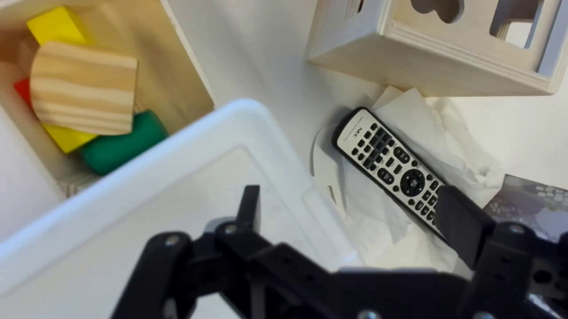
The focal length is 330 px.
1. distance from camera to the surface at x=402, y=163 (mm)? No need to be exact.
336 mm
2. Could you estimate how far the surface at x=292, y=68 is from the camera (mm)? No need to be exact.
316 mm
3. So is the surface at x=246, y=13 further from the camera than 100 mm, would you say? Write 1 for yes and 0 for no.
1
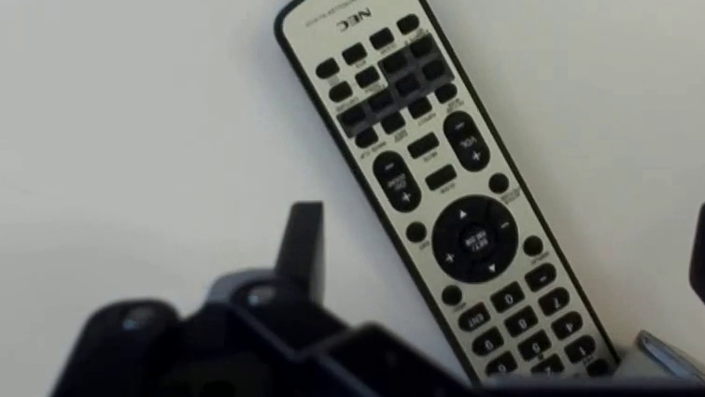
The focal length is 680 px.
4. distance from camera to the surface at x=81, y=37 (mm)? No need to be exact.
251 mm
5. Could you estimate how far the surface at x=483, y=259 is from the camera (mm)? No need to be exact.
247 mm
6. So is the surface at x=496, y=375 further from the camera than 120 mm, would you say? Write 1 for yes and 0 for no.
1
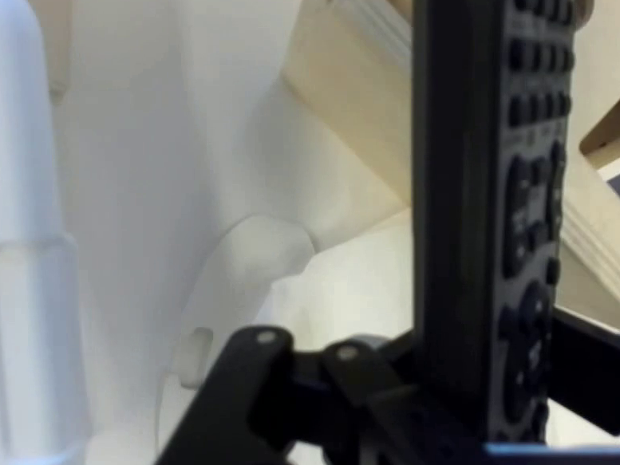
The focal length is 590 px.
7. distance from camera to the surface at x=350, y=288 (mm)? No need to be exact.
271 mm
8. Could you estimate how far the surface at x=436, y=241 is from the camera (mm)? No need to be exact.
99 mm
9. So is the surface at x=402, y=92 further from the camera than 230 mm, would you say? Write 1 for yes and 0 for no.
0
